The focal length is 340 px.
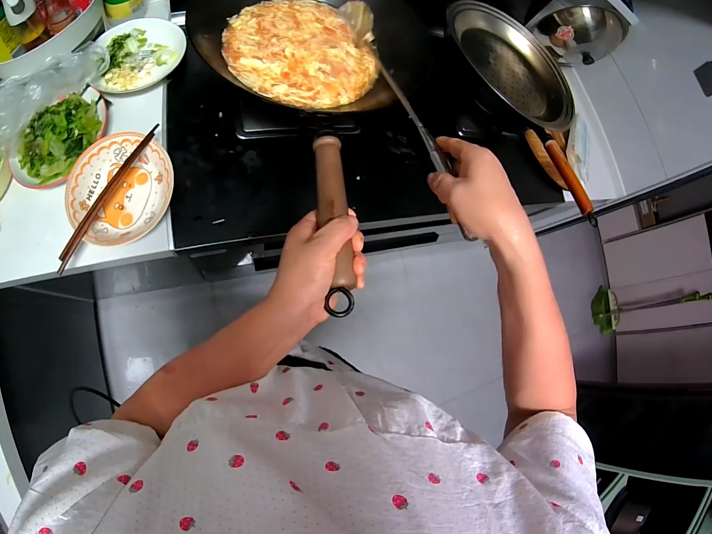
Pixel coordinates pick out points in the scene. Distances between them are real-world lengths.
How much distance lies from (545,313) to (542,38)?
891 mm

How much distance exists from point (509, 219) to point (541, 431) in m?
0.186

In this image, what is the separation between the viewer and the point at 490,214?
24.9cm

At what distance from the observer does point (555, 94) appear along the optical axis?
0.595 metres

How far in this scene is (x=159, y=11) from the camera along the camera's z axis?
45.5 centimetres

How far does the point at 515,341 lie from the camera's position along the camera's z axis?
286 millimetres

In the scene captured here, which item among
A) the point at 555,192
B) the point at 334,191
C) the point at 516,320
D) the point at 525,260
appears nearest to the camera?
the point at 525,260

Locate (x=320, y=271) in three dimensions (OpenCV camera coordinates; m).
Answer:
(-0.029, 0.003, 0.277)

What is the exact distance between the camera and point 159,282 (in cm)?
99.5

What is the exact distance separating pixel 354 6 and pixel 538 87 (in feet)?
1.444

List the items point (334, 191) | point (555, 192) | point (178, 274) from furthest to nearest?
point (178, 274)
point (555, 192)
point (334, 191)

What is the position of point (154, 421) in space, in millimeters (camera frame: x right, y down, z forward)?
(-163, 132, 225)

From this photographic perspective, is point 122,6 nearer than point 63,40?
No

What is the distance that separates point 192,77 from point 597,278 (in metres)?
2.426

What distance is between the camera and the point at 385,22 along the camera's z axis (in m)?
0.454

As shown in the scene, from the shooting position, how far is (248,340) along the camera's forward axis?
0.263 m

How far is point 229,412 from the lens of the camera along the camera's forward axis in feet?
0.706

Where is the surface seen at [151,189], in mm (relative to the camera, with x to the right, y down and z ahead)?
(-296, -114, 422)

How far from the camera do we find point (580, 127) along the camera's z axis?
761 millimetres

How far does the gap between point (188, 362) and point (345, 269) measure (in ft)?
0.523

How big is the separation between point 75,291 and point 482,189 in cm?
119.2

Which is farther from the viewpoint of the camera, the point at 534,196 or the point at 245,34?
the point at 534,196

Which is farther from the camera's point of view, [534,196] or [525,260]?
[534,196]
